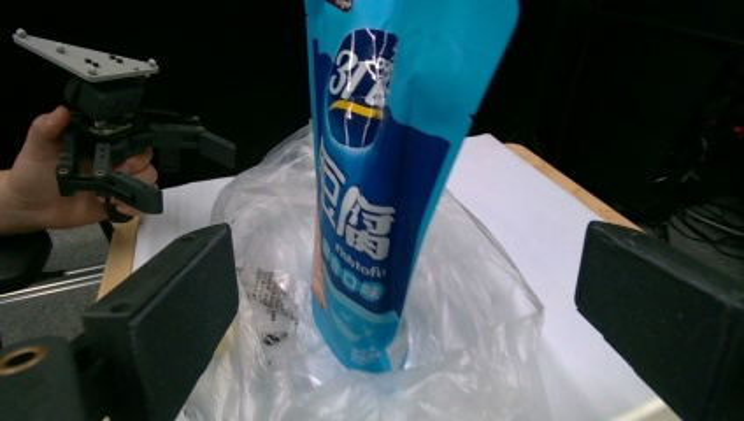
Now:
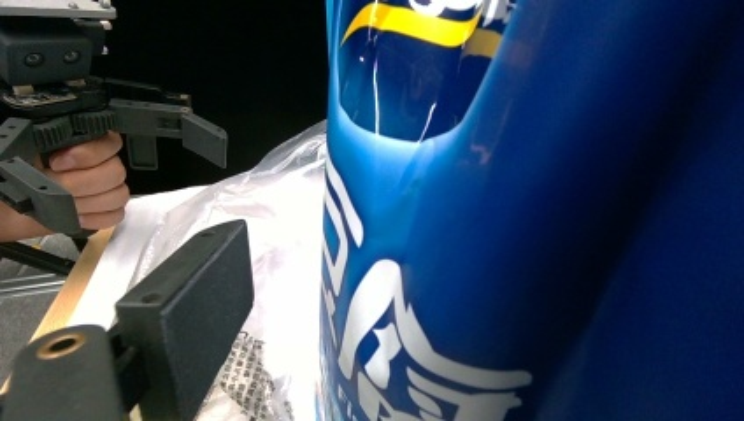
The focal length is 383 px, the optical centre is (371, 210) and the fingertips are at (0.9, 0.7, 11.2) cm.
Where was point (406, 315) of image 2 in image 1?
[361, 199]
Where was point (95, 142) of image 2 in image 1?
[139, 155]
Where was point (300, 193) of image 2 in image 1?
[289, 178]
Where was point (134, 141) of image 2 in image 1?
[163, 152]
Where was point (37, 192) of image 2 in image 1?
[142, 190]
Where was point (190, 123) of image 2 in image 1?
[207, 138]
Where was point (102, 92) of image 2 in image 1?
[143, 119]
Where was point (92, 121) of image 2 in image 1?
[141, 141]
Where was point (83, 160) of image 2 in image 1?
[133, 167]
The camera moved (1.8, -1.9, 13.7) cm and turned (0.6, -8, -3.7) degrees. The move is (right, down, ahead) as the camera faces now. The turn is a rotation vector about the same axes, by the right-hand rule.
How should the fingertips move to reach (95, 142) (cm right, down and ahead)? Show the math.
Same point in image 1: (139, 155)
Lens distortion: small
With the camera's turn undone = (139, 155) rotated by (-0.6, 8, 3.7) degrees = (211, 151)
Parallax in x = 211 - 95 = 116 px
Pixels from centre = 211 - 371 = -160 px
Depth = (focal length * move right - pixels from centre * move ahead) / parallax = (383 * 1.8 - (-160) * 13.7) / 116 = (689.4 - (-2192)) / 116 = 2881.4 / 116 = 24.8 cm
Right of the camera ≈ -18.1 cm
Down from the camera ≈ -4.4 cm
Offset = (right, down, depth) - fingertips = (-18.1, -4.4, 24.8) - (0.9, 0.7, 11.2) = (-19.0, -5.1, 13.6) cm
Between the fingers? no
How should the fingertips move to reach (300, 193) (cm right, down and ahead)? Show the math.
Same point in image 1: (289, 178)
Lens distortion: small
With the camera's turn undone = (289, 178) rotated by (-0.6, 8, 3.7) degrees = (346, 179)
Parallax in x = 346 - 300 = 46 px
Pixels from centre = 346 - 371 = -25 px
Depth = (focal length * move right - pixels from centre * move ahead) / parallax = (383 * 1.8 - (-25) * 13.7) / 46 = (689.4 - (-342.5)) / 46 = 1031.9 / 46 = 22.4 cm
Right of the camera = (x - centre x) * depth / focal length = (300 - 371) * 22.4 / 383 = -4.2 cm
Down from the camera = (y - centre y) * depth / focal length = (193 - 210) * 22.4 / 383 = -1.0 cm
Offset = (right, down, depth) - fingertips = (-4.2, -1.0, 22.4) - (0.9, 0.7, 11.2) = (-5.1, -1.7, 11.2) cm
Between the fingers? no
